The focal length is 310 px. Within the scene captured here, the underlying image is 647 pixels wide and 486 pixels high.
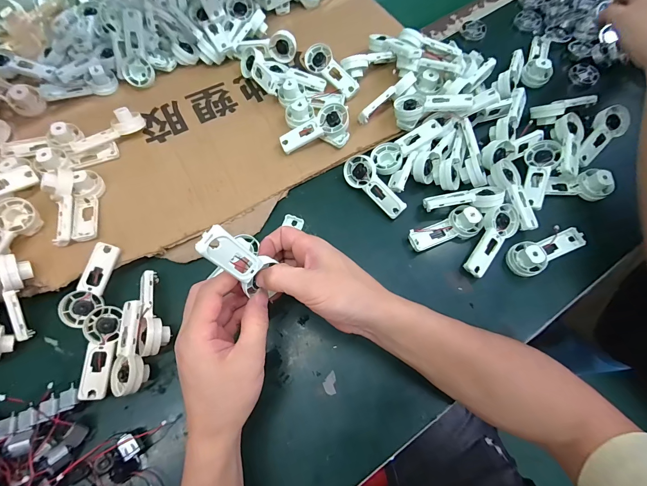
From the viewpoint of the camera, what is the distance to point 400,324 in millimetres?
259

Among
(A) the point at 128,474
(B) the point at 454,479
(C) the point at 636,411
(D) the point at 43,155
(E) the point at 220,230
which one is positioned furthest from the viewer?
(C) the point at 636,411

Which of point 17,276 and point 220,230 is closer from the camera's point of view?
point 220,230

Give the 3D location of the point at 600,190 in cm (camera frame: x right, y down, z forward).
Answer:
(34.5, -6.5, 40.1)

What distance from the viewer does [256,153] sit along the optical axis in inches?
16.77

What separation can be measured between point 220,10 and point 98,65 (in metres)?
0.189

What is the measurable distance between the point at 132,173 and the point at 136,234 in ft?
0.296

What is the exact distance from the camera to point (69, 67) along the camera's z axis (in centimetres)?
44.0

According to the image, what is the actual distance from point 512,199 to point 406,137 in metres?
0.149

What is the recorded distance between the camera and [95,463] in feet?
0.911

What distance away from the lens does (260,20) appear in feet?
1.610

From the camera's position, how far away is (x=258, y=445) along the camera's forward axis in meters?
0.307

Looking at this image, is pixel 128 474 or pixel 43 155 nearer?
pixel 128 474

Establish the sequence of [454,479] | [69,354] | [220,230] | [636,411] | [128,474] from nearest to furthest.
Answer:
[220,230]
[128,474]
[69,354]
[454,479]
[636,411]

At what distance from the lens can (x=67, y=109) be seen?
1.461 feet

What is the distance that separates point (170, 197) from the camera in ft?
1.296

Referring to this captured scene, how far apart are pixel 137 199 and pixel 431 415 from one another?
41.9 cm

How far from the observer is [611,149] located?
403 millimetres

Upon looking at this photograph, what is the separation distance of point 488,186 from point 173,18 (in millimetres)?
494

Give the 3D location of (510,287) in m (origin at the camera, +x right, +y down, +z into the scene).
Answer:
(0.220, 0.053, 0.372)

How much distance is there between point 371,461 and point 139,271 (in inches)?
12.84

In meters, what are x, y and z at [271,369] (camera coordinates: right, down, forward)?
(-0.057, 0.139, 0.339)

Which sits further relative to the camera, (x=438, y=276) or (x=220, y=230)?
(x=438, y=276)
